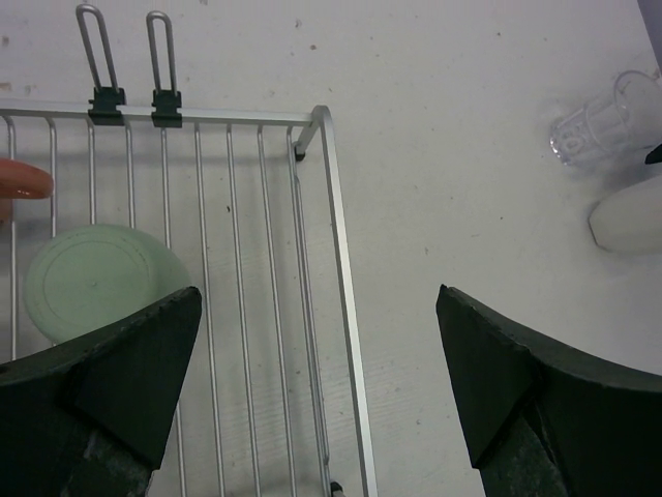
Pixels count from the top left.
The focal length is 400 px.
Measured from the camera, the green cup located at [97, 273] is 17.1cm away.
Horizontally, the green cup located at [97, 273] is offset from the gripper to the left.
